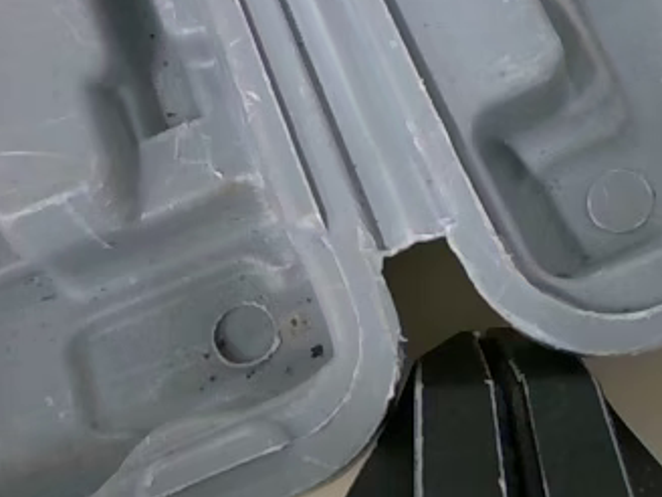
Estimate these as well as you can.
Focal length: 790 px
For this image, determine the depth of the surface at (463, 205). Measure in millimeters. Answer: That's 83 mm.
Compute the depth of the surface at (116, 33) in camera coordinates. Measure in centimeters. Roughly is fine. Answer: It's about 11 cm away.
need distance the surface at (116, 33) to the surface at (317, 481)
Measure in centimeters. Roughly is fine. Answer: It comes to 7 cm.
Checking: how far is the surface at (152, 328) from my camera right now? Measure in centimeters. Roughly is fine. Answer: 11 cm.
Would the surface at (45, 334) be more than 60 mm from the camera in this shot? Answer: yes
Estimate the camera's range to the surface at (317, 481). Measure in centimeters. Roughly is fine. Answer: 8 cm, roughly.
